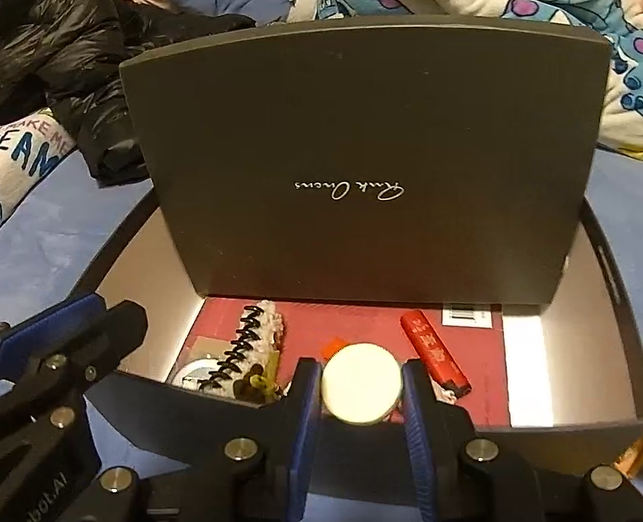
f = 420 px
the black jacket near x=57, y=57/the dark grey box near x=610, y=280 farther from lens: The black jacket
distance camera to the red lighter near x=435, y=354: 28.7cm
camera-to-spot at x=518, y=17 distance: 44.8cm
